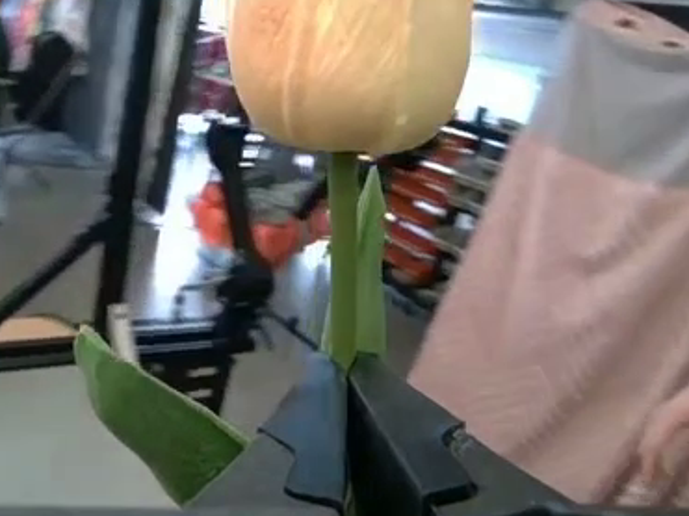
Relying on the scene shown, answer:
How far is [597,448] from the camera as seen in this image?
1881 mm

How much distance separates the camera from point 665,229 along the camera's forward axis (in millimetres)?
1811

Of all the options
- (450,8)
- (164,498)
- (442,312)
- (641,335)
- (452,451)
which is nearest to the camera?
(452,451)

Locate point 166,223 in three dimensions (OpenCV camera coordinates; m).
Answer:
(-1.240, -0.237, 4.100)

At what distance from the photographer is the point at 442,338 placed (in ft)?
7.763

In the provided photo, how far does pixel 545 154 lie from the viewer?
214.3 centimetres

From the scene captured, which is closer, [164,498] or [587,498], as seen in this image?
[164,498]

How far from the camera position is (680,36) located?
1.869 m

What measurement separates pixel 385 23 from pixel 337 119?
1.5cm

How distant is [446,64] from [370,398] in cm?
5.2

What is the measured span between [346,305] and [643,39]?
2141mm

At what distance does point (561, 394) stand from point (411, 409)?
207.8 cm

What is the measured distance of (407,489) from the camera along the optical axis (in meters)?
0.068

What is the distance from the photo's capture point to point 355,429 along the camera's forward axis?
8.7cm

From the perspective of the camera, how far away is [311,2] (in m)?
0.087

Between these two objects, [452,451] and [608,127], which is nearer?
[452,451]

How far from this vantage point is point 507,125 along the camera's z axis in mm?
3731

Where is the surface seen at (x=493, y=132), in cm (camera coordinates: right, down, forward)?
(88.1, -74.8, 373.9)

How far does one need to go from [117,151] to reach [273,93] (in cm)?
75.8

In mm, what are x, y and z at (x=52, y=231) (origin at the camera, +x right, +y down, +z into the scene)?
(-1717, -159, 3410)

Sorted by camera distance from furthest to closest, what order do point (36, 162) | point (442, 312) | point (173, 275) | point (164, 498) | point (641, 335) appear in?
point (36, 162) → point (173, 275) → point (442, 312) → point (641, 335) → point (164, 498)

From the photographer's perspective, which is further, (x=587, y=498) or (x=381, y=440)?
(x=587, y=498)

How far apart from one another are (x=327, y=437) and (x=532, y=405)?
2141 mm
